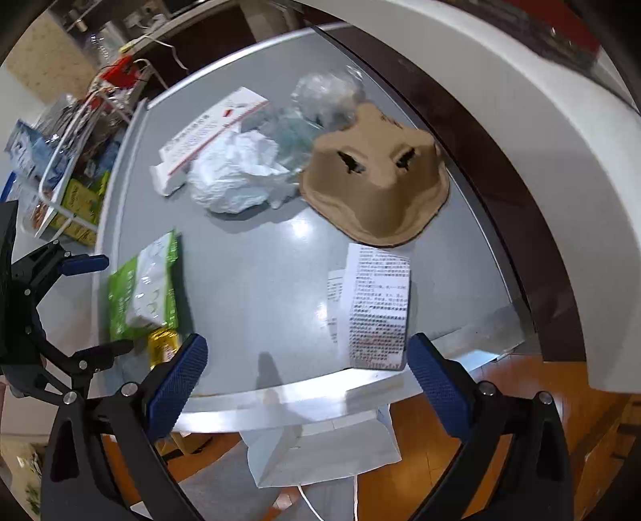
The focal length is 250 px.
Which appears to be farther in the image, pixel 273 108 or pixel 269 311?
pixel 273 108

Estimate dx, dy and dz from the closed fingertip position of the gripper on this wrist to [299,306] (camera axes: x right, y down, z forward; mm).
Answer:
(-7, -13, 31)

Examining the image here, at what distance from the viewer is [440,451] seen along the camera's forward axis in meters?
0.631

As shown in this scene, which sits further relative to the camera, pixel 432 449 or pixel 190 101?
pixel 432 449

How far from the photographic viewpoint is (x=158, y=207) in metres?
0.225

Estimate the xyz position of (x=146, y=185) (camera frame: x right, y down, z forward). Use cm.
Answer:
(-20.4, -10.7, 24.7)

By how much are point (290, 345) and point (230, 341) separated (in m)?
0.045

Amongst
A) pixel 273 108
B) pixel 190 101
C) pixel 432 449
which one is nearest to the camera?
pixel 273 108

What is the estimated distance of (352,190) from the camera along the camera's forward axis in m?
0.149

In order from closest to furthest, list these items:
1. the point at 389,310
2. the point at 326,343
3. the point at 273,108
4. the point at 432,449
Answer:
1. the point at 389,310
2. the point at 326,343
3. the point at 273,108
4. the point at 432,449

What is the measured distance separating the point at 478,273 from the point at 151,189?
1.089ft

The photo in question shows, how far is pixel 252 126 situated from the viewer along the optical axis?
0.219m

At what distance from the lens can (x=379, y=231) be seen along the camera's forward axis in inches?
6.07

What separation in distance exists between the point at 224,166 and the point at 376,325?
0.143m

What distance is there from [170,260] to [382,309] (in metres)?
0.167

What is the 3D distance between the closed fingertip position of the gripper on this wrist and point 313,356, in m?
0.026

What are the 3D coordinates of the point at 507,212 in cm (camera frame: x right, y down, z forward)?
(11.1, -3.2, 10.2)

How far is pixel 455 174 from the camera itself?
0.158m

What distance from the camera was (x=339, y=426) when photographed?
0.496m

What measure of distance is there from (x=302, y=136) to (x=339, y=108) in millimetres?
47

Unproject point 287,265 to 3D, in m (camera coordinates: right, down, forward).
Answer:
(-0.015, -0.003, 0.170)

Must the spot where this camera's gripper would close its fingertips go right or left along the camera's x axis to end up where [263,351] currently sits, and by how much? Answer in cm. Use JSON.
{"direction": "left", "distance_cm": 3.2}

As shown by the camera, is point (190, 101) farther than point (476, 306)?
Yes

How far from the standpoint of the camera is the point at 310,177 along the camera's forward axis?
16.9 centimetres

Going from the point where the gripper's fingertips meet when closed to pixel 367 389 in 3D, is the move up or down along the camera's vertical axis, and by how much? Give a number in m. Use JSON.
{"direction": "down", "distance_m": 0.033}

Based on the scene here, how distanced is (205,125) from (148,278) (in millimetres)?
169

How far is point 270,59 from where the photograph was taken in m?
0.275
